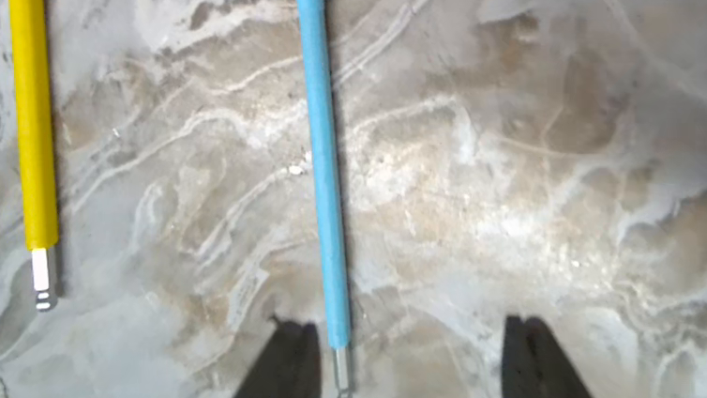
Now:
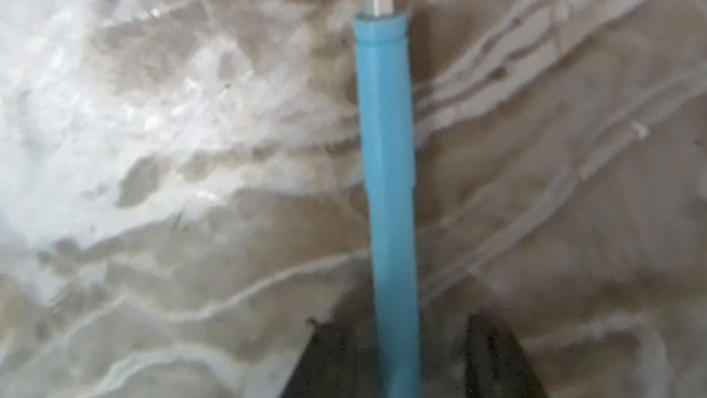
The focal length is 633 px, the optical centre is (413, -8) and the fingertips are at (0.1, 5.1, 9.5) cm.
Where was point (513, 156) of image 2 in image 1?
out of view
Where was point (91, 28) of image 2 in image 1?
out of view
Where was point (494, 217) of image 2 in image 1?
[370, 34]
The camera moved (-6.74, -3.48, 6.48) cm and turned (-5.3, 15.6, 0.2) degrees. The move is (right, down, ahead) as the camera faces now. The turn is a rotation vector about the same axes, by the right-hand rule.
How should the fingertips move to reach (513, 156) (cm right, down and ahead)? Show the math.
Match in image 1: out of view, so can't triangulate
Depth by eye ≈ 9.0 cm
Right of the camera = (x - centre x) · depth / focal length = (513 - 413) · 9.0 / 633 = 1.4 cm
Down from the camera = (y - centre y) · depth / focal length = (156 - (-8)) · 9.0 / 633 = 2.3 cm
From the fingertips = (right, down, depth) - fingertips = (1.4, 2.3, 9.0) - (0.1, 5.1, 9.5) = (1.3, -2.8, -0.5) cm
Would the fingertips close on that exact spot? no
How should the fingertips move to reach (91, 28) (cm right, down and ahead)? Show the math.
Match in image 1: out of view, so can't triangulate
Depth by eye ≈ 8.9 cm
Right of the camera = (x - centre x) · depth / focal length = (91 - 413) · 8.9 / 633 = -4.5 cm
Down from the camera = (y - centre y) · depth / focal length = (28 - (-8)) · 8.9 / 633 = 0.5 cm
From the fingertips = (right, down, depth) - fingertips = (-4.5, 0.5, 8.9) - (0.1, 5.1, 9.5) = (-4.6, -4.6, -0.6) cm
Would the fingertips close on that exact spot? no
